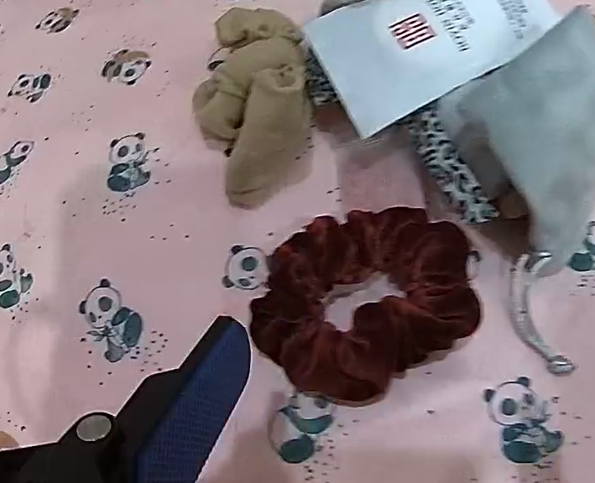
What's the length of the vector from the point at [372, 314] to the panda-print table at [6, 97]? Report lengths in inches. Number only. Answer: 10.9
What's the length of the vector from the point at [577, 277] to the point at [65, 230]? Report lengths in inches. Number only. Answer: 9.4
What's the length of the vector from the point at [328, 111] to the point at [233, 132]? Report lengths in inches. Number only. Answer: 2.0
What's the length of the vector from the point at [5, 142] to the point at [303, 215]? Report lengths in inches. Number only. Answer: 7.6
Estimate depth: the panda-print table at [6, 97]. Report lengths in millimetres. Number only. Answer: 296
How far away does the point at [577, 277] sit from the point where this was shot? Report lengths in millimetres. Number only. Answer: 198
